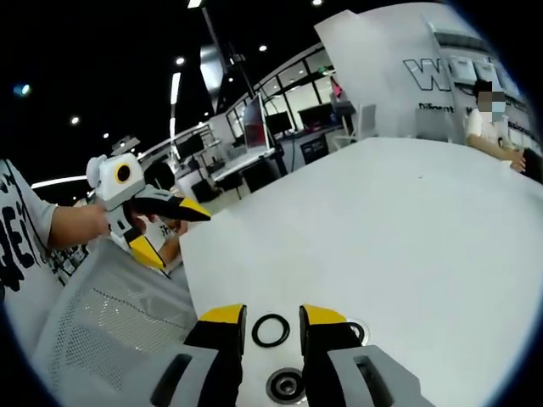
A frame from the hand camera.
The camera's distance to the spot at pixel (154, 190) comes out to 23 cm.
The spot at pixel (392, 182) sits 39 cm from the camera.
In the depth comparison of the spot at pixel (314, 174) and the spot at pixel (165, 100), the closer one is the spot at pixel (314, 174).
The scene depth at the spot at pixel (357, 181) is 47 cm.
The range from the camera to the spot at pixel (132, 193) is 20 cm.
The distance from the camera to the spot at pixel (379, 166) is 51 cm.
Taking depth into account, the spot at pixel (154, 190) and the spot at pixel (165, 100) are 365 cm apart.
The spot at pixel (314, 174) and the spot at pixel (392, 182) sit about 29 cm from each other.
